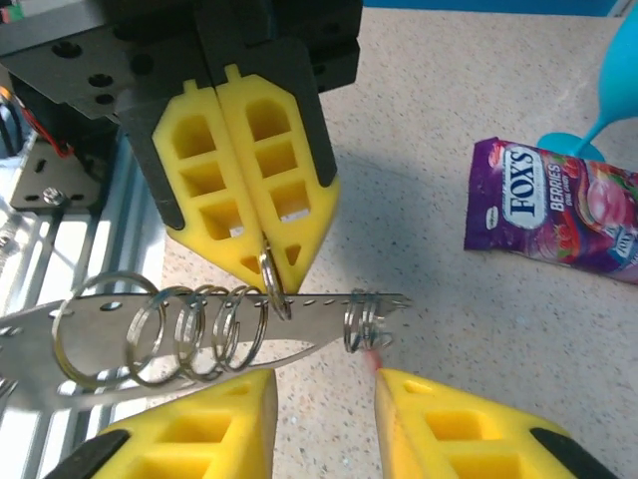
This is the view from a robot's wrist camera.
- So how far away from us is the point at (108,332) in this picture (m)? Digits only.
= 0.101
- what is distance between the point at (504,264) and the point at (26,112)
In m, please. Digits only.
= 0.412
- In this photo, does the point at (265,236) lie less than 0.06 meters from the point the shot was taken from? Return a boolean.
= False
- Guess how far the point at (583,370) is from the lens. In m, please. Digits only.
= 0.291
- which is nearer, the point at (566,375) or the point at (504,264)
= point at (566,375)
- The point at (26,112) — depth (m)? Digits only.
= 0.306
